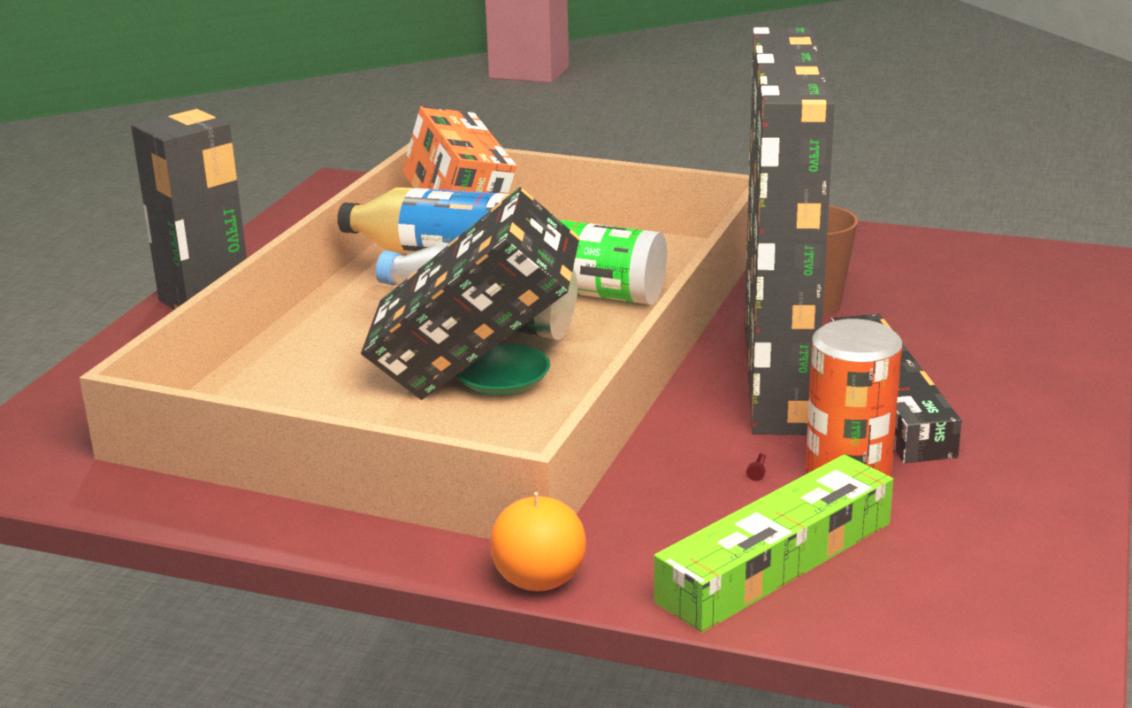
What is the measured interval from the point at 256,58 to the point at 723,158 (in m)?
1.49

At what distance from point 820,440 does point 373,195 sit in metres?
0.65

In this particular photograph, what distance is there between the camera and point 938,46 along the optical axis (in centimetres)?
472.5

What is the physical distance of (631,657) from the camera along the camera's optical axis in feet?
3.44

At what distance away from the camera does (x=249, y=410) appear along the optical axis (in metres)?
1.17

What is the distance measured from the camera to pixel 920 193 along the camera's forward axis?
363.7 centimetres

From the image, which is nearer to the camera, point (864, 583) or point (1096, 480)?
point (864, 583)

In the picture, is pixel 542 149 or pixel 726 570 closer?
pixel 726 570

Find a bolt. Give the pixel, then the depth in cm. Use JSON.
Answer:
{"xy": [756, 468], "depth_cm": 119.7}

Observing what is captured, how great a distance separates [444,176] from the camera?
151.2 cm

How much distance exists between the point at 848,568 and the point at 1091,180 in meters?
2.85

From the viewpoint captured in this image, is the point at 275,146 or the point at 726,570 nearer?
the point at 726,570

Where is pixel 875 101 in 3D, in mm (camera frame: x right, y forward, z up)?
(853, 4262, 697)

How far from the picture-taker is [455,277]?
1232mm

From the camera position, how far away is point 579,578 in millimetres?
1093

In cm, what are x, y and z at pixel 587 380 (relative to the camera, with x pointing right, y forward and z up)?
(1.9, 135.1, -2.4)

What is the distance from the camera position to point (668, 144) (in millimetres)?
3985

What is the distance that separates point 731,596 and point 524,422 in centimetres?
30.6
